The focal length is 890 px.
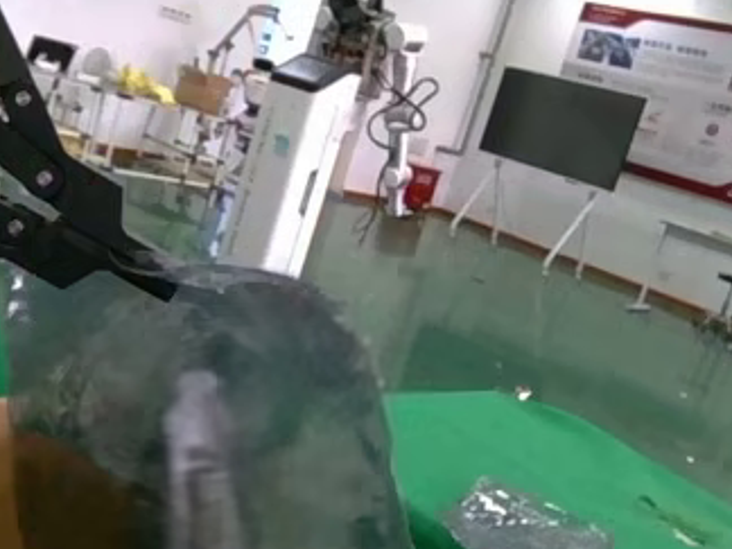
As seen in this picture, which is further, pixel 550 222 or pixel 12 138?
pixel 550 222

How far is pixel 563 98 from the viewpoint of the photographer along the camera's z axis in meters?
7.397

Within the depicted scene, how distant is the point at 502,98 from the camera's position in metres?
7.684

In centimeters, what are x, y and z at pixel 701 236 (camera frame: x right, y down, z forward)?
(252.2, -29.3, 689.6)

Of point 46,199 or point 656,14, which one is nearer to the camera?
point 46,199

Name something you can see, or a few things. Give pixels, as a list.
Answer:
- bag [245, 371]

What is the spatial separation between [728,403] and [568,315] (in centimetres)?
125.3

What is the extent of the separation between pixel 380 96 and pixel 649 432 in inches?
78.22

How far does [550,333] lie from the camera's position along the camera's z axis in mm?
5341

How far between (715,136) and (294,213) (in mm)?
5029

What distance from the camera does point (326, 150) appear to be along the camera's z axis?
3.202 meters

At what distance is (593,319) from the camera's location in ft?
19.804

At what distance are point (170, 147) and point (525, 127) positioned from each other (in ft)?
10.760

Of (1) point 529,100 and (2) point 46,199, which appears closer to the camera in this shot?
(2) point 46,199

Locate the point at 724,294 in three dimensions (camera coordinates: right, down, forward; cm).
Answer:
(271.3, 15.3, 696.4)

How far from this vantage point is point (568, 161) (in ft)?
24.098

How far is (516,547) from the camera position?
38.23 inches

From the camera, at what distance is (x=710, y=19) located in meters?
7.227
